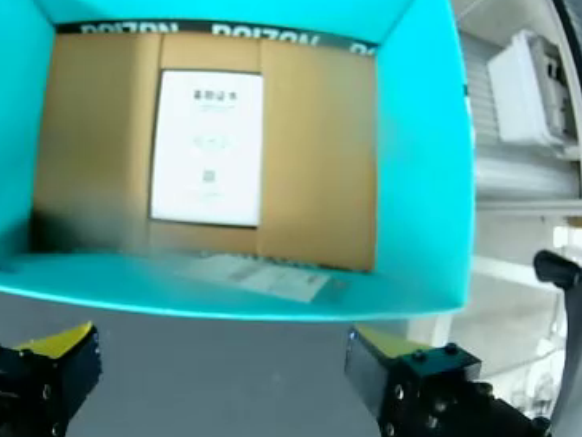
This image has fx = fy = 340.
### Depth to the point at (235,142), please.
[A] 191 mm
[B] 602 mm
[C] 339 mm
[D] 107 mm
C

### The point at (458,302) is how far from the white label near (208,149)?
[A] 136 mm
[B] 68 mm
[C] 272 mm
C

### Please tell me the depth of the point at (247,157) as seen from the camera.
[A] 188 mm
[B] 342 mm
B

### Say the depth of the point at (458,302).
[A] 364 mm
[B] 230 mm
[C] 575 mm
B

### From where this photo was taken, how far away is the white label near (208,149)?
[A] 1418 mm
[B] 876 mm
[C] 334 mm
[D] 541 mm
C

### Straight-line distance, the point at (235,142) to the point at (482,152)?
[A] 719 mm
[B] 331 mm
[C] 1561 mm
[D] 153 mm
B

### As seen in the photo, which lies farther from the camera: the point at (98,102) or the point at (482,152)?
[A] the point at (98,102)
[B] the point at (482,152)
B

